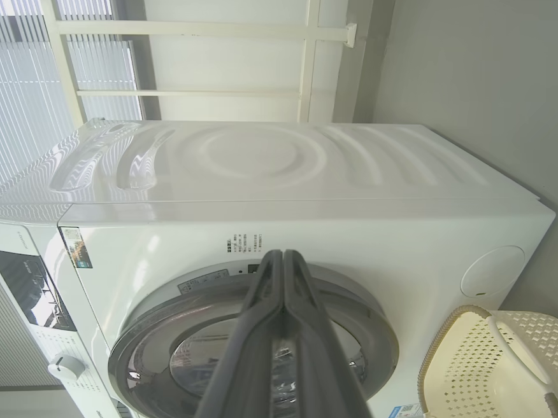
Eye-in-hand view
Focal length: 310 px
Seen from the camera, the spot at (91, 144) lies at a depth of 62.0cm.
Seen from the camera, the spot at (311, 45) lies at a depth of 118.8cm.
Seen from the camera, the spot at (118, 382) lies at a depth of 46.5cm.
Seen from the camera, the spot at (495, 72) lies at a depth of 61.5cm.
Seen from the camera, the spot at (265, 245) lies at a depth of 41.8cm.
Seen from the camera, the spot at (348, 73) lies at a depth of 122.6cm.
